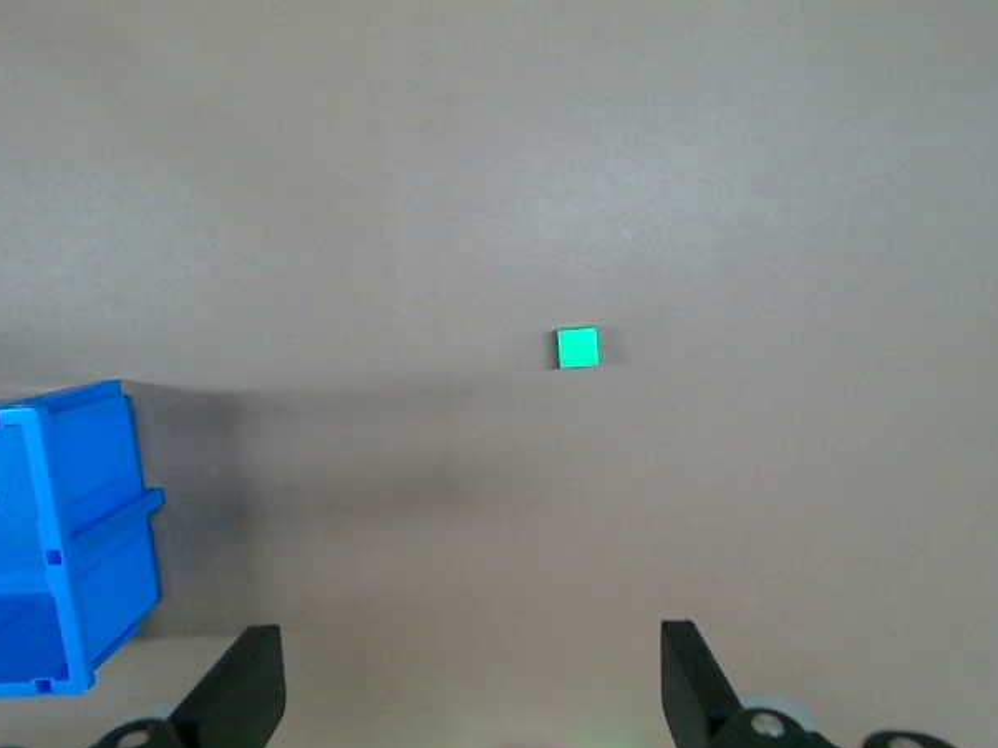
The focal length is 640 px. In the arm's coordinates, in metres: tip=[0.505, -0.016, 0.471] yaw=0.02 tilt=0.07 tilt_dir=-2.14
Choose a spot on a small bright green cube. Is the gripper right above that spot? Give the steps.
Small bright green cube: pixel (576, 344)
Going straight down, the gripper lands at: (519, 377)
Offset right in the picture ≈ 0.054 m
Offset up in the picture ≈ 0.035 m
Picture right, in the arm's axes = (cos(yaw), sin(yaw)) = (cos(0.02), sin(0.02)) = (1.000, 0.020)
Picture up, in the arm's axes = (-sin(yaw), cos(yaw)) = (-0.020, 1.000)
Move = offset right × picture right + offset up × picture up = 0.054 × (1.000, 0.020) + 0.035 × (-0.020, 1.000) = (0.053, 0.036) m
Goal = tip + move = (0.505, -0.016) + (0.053, 0.036) = (0.558, 0.020) m
Distance to move = √(0.053² + 0.036²) = 0.064 m
Lined up (within 0.02 m)? 0.064 ≥ 0.02, so no
